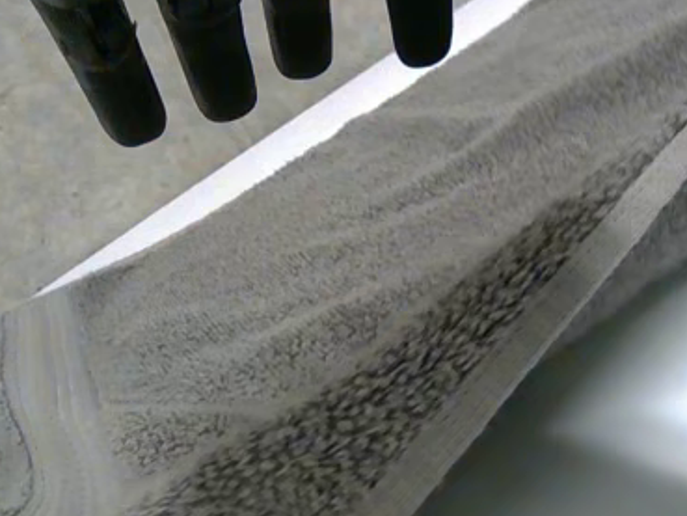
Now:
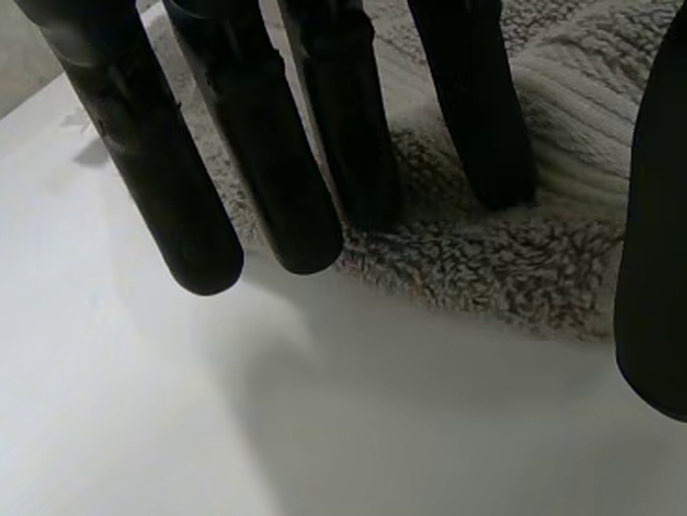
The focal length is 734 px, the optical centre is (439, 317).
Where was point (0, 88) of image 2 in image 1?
out of view
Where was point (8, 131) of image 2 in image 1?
out of view
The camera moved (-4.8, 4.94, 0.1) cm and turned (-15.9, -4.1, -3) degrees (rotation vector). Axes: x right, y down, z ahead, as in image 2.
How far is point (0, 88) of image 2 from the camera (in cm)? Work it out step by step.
In image 1: out of view, so can't triangulate
Depth ≈ 59.4 cm
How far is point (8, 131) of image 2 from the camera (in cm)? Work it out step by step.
In image 1: out of view, so can't triangulate
Depth ≈ 56.9 cm
